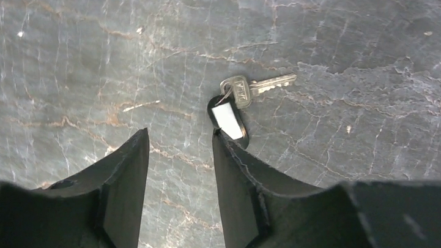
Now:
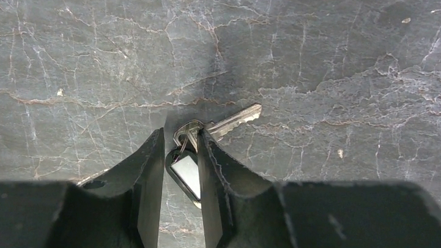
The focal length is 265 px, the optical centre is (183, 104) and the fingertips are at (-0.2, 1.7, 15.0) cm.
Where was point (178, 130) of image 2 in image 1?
[225, 80]
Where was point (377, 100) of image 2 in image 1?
[388, 92]
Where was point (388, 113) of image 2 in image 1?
[394, 105]
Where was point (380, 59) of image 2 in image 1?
[399, 60]
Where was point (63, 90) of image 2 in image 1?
[143, 29]
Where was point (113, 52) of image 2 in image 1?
[191, 7]
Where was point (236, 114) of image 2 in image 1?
[274, 78]
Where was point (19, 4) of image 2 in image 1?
out of view
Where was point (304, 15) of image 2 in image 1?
[349, 11]
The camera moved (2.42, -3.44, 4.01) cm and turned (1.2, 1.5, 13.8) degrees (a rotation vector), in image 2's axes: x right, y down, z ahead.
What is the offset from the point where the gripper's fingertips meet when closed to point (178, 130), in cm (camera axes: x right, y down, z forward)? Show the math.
Match in image 1: (225, 80)
Lens distortion: small
With the camera's turn undone = (225, 80) rotated by (-1.2, -1.5, -13.8) degrees = (212, 77)
Parallax in y = 77 - 130 = -53 px
Pixels from centre = 77 - 104 = -27 px
Depth = (focal length · move down - pixels from centre · move ahead) / parallax = (265 · (-3.44) - (-27) · 4.01) / (-53) = (-911.6 - (-108.27)) / (-53) = -803.33 / (-53) = 15.2 cm
Right of the camera = (x - centre x) · depth / focal length = (178 - 183) · 15.2 / 265 = -0.3 cm
Down from the camera = (y - centre y) · depth / focal length = (130 - 104) · 15.2 / 265 = 1.5 cm
Offset = (right, down, depth) - fingertips = (-0.3, 1.5, 15.2) - (-0.2, 1.7, 15.0) = (-0.1, -0.2, 0.2) cm
Would the fingertips close on that exact spot? yes
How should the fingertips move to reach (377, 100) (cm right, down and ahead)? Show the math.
Match in image 1: (388, 92)
Lens distortion: small
With the camera's turn undone = (388, 92) rotated by (-1.2, -1.5, -13.8) degrees = (369, 51)
Parallax in y = 51 - 100 = -49 px
Pixels from centre = 51 - 104 = -53 px
Depth = (focal length · move down - pixels from centre · move ahead) / parallax = (265 · (-3.44) - (-53) · 4.01) / (-49) = (-911.6 - (-212.53)) / (-49) = -699.07 / (-49) = 14.3 cm
Right of the camera = (x - centre x) · depth / focal length = (377 - 183) · 14.3 / 265 = 10.5 cm
Down from the camera = (y - centre y) · depth / focal length = (100 - 104) · 14.3 / 265 = -0.2 cm
Offset = (right, down, depth) - fingertips = (10.5, -0.2, 14.3) - (-0.2, 1.7, 15.0) = (10.7, -1.9, -0.7) cm
Would the fingertips close on that exact spot? no
